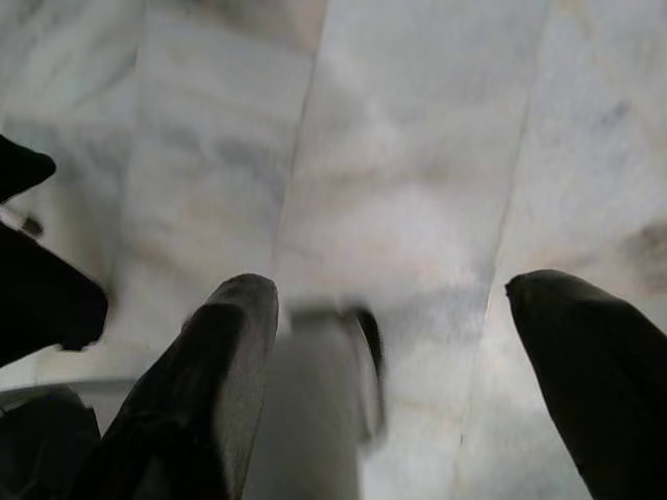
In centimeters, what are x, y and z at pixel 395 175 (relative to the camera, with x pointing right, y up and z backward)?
(8.8, 9.6, -61.0)

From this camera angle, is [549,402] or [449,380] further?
[449,380]

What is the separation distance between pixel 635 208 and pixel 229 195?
0.584m

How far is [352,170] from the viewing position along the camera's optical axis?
2.037 feet

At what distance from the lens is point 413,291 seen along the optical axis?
61.9 cm

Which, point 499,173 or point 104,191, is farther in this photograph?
point 104,191

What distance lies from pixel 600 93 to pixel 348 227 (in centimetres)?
38.6

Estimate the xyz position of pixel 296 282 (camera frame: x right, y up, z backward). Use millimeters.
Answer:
(-60, -64, -647)

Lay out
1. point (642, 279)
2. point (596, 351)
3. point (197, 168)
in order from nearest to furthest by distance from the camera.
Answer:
point (596, 351)
point (642, 279)
point (197, 168)

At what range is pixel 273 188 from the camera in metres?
0.651

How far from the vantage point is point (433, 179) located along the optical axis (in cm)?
60.0

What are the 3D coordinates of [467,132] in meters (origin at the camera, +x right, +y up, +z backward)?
(0.186, 0.153, -0.588)

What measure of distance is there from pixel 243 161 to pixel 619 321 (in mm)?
638

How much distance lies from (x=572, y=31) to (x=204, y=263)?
635 millimetres

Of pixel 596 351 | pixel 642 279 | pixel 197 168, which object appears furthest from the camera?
pixel 197 168

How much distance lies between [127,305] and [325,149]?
0.469m

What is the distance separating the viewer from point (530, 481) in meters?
0.589

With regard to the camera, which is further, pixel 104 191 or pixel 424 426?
pixel 104 191

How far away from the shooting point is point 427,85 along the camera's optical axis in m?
0.593

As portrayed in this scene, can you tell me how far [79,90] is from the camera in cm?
81.5

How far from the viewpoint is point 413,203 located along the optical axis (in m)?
0.609

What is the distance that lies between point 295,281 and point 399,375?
21.1 centimetres

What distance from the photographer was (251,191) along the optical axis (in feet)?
2.161
